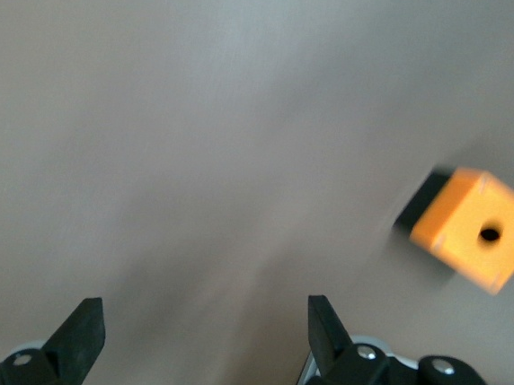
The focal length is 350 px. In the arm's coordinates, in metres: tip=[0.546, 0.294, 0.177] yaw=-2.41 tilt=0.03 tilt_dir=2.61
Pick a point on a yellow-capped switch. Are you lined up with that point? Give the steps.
Yellow-capped switch: pixel (458, 215)
Where the gripper would land: (214, 211)
Error right in the picture ≈ 0.206 m
Error up in the picture ≈ 0.005 m
Picture right, in the arm's axes = (cos(yaw), sin(yaw)) = (cos(-2.41), sin(-2.41)) = (-0.744, -0.668)
Picture up, in the arm's axes = (-sin(yaw), cos(yaw)) = (0.668, -0.744)
Move = error right × picture right + error up × picture up = 0.206 × (-0.744, -0.668) + 0.005 × (0.668, -0.744) = (-0.150, -0.141) m
Target = tip + move = (0.546, 0.294) + (-0.150, -0.141) = (0.396, 0.153) m
Distance to move = √((-0.150)² + (-0.141)²) = 0.206 m
Lined up (within 0.02 m)? 0.206 ≥ 0.02, so no
